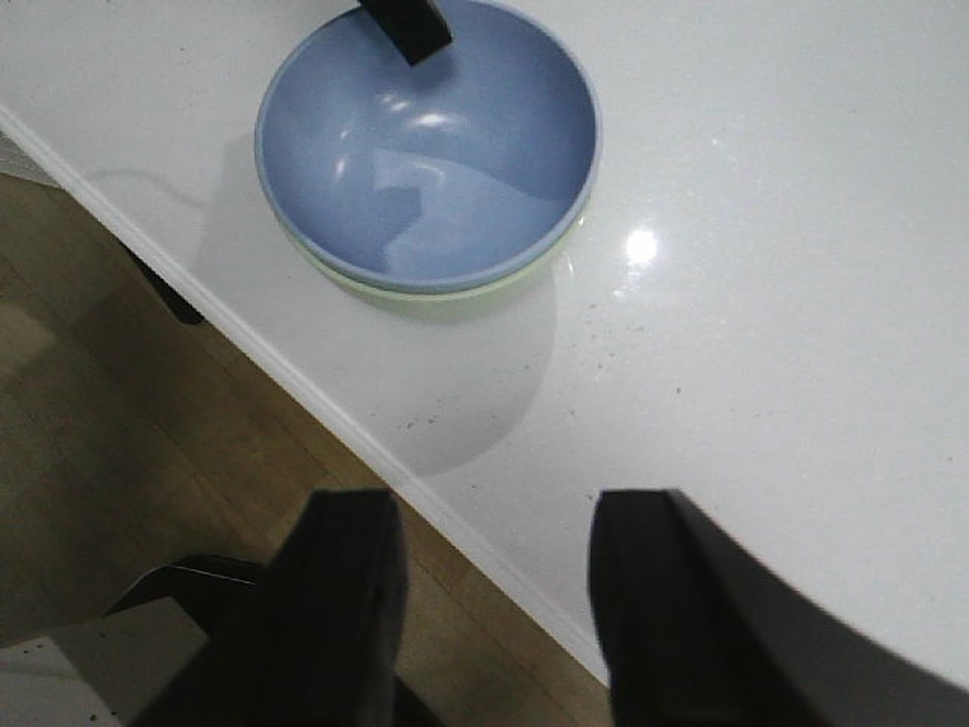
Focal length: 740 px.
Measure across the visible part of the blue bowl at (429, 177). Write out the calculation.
Actual size ≈ 13.2 cm
Edges: (256, 146), (598, 146)
Apparent size = 598 - 256 = 342 px
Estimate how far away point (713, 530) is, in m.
0.09
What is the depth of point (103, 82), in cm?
39.9
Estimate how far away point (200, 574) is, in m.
1.01
